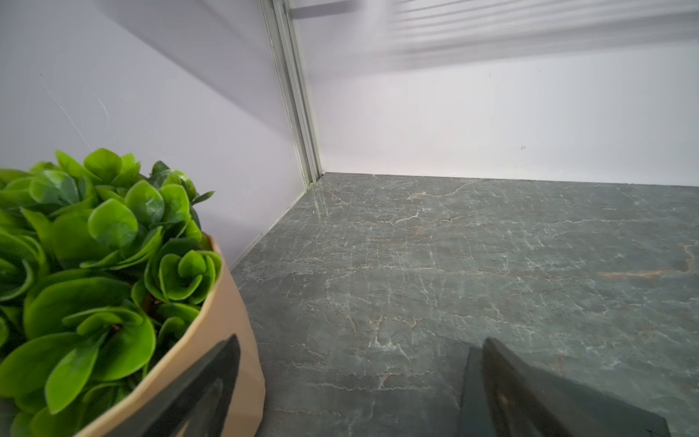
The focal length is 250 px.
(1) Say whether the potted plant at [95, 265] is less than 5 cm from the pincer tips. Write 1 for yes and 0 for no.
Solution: 0
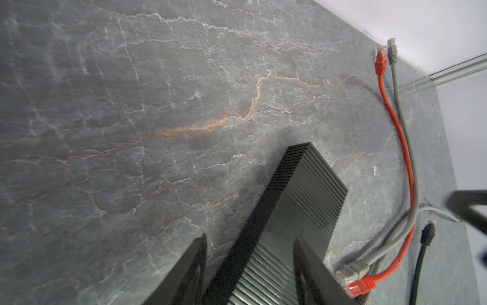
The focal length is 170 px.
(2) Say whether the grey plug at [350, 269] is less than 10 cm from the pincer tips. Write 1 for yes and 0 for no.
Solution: 0
